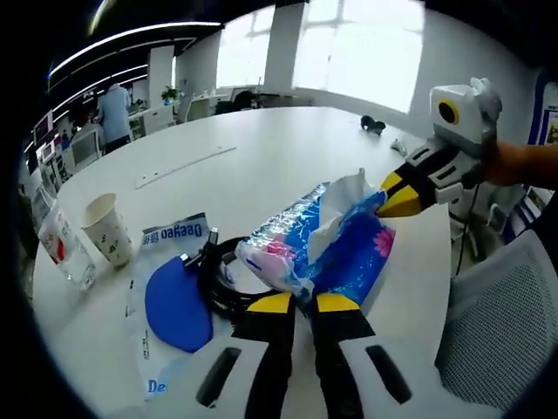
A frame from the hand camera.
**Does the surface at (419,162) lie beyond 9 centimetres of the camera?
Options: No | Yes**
Yes

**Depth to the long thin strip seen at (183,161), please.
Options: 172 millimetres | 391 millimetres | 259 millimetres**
391 millimetres

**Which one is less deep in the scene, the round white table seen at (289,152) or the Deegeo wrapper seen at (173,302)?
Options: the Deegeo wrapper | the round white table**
the Deegeo wrapper

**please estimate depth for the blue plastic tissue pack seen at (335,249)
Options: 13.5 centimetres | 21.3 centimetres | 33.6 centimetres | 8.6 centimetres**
13.5 centimetres

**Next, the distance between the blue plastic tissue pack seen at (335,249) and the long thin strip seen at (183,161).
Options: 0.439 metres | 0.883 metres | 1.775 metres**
0.439 metres

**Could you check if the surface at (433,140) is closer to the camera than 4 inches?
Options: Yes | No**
No

